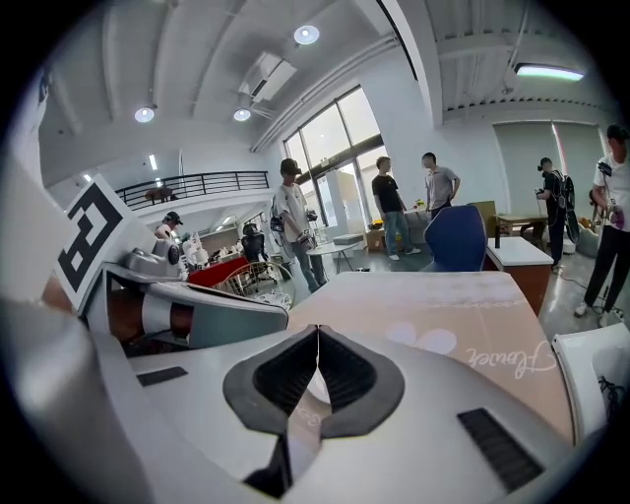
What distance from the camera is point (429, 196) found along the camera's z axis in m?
2.025

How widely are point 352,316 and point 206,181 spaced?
5.826m

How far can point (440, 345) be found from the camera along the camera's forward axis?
19.1 cm

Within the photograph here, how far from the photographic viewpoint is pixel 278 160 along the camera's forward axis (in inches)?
199.16

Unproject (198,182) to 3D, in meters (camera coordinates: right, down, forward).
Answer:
(-3.919, -2.259, 3.823)

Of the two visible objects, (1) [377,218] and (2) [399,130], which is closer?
(2) [399,130]

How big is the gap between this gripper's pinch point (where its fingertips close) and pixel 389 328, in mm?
261

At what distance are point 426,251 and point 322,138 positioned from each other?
174.82 inches

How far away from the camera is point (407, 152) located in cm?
265.6

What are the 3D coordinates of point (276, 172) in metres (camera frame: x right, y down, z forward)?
(-1.639, -3.080, 5.285)

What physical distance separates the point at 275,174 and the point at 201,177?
8.846 feet

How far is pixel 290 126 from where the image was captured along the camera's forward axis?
4267mm

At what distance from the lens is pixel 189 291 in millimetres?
68

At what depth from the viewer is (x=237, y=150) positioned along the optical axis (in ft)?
15.313

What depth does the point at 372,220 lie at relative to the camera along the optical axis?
3.984 m

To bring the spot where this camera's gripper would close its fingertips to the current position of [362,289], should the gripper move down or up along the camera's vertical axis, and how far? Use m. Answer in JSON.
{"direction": "down", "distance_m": 0.075}

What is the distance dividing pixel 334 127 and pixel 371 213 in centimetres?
289.6

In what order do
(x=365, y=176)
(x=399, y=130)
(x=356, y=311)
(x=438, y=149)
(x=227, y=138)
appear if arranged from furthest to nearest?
(x=227, y=138)
(x=365, y=176)
(x=399, y=130)
(x=438, y=149)
(x=356, y=311)

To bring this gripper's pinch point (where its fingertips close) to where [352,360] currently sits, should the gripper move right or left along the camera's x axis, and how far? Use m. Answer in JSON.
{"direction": "right", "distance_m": 0.025}

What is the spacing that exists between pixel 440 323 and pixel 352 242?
1078mm

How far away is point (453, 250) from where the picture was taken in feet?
2.532

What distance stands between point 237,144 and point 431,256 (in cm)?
706.3

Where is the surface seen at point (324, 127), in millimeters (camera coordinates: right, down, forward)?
(199, -3957, 3919)

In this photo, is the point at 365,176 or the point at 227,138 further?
the point at 227,138

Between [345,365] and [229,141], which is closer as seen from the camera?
[345,365]

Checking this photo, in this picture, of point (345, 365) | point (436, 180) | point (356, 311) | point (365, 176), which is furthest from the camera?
point (365, 176)

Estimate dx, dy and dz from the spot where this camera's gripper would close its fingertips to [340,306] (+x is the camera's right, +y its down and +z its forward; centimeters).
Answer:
(7.1, 10.9, 31.1)
